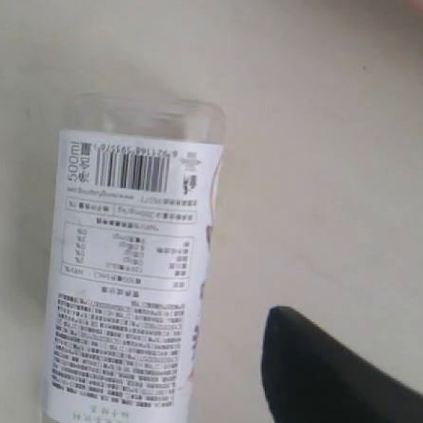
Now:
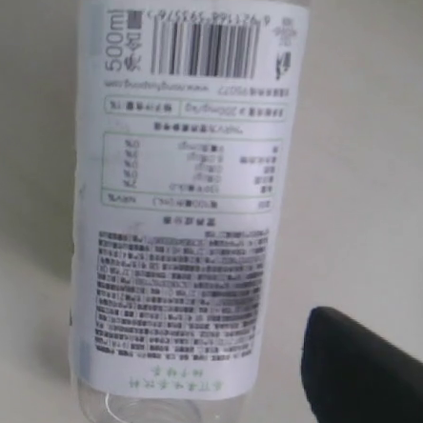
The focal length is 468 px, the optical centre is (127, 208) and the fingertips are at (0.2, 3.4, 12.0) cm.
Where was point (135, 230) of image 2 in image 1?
[82, 295]
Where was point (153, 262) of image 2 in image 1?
[94, 321]
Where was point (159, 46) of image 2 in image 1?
[101, 167]
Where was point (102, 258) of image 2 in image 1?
[59, 314]
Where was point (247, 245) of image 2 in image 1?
[164, 315]
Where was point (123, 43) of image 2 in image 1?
[78, 163]
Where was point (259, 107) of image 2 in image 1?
[171, 212]
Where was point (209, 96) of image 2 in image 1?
[134, 203]
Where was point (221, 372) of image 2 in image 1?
[144, 417]
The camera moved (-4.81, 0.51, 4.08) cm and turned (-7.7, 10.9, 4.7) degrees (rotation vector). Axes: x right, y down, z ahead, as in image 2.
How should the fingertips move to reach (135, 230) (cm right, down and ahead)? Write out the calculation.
In image 1: (82, 295)
Lens distortion: small
Corrected for the turn = (82, 295) rotated by (7.7, -10.9, -4.7) degrees = (-4, 240)
Disparity in x = -4 − 135 = -139 px
Pixels from centre = -4 − 127 = -131 px
Depth = (focal length × move right − pixels from centre × move ahead) / disparity = (468 × (-4.81) − (-131) × 4.08) / (-139) = (-2251.08 − (-534.48)) / (-139) = -1716.6 / (-139) = 12.3 cm
Right of the camera = (x − centre x) × depth / focal length = (135 − 127) × 12.3 / 468 = 0.2 cm
Down from the camera = (y − centre y) × depth / focal length = (230 − 208) × 12.3 / 468 = 0.6 cm
From the fingertips = (right, down, depth) − fingertips = (0.2, 0.6, 12.3) − (0.2, 3.4, 12.0) = (0.0, -2.8, 0.3) cm
Between the fingers? no
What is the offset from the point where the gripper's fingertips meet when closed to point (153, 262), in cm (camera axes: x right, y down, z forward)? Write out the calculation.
In image 1: (94, 321)
Lens distortion: small
Corrected for the turn = (94, 321) rotated by (7.7, -10.9, -4.7) degrees = (11, 264)
Disparity in x = 11 − 153 = -142 px
Pixels from centre = 11 − 127 = -116 px
Depth = (focal length × move right − pixels from centre × move ahead) / disparity = (468 × (-4.81) − (-116) × 4.08) / (-142) = (-2251.08 − (-473.28)) / (-142) = -1777.8 / (-142) = 12.5 cm
Right of the camera = (x − centre x) × depth / focal length = (153 − 127) × 12.5 / 468 = 0.7 cm
Down from the camera = (y − centre y) × depth / focal length = (262 − 208) × 12.5 / 468 = 1.4 cm
From the fingertips = (right, down, depth) − fingertips = (0.7, 1.4, 12.5) − (0.2, 3.4, 12.0) = (0.5, -2.0, 0.5) cm
Between the fingers? maybe
